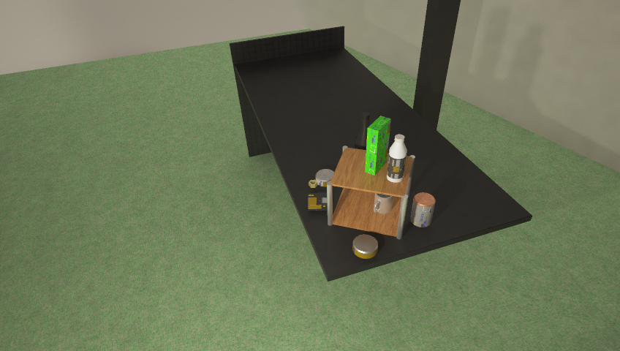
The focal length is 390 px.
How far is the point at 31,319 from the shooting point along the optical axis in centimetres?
205.7

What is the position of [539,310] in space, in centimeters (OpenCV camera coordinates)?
(117.0, 68.9, 196.8)

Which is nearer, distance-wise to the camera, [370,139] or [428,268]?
[370,139]

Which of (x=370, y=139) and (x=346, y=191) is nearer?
(x=370, y=139)

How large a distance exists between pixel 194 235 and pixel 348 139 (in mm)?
1254

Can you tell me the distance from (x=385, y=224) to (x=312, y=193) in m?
0.31

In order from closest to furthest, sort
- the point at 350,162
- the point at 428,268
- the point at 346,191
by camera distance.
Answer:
1. the point at 350,162
2. the point at 346,191
3. the point at 428,268

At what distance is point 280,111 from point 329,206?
0.91m

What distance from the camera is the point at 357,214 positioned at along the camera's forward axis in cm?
144.7

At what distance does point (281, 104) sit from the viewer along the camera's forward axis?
85.50 inches

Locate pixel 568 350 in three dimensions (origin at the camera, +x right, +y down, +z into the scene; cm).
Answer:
(120.8, 81.9, 180.2)

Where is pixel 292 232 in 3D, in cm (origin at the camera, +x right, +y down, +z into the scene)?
(-11.5, 36.3, 246.8)

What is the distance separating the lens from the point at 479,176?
5.248 ft

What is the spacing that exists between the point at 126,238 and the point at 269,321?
3.794ft

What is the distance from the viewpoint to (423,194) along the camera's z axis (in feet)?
4.47

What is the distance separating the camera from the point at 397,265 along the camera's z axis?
7.314 ft

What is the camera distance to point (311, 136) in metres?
1.90

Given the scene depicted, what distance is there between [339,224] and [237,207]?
4.607 ft

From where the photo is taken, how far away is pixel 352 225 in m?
1.40

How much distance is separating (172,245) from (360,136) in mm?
1530

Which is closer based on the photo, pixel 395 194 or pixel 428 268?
pixel 395 194

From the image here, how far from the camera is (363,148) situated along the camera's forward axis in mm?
1499

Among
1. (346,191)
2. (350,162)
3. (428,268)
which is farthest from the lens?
(428,268)
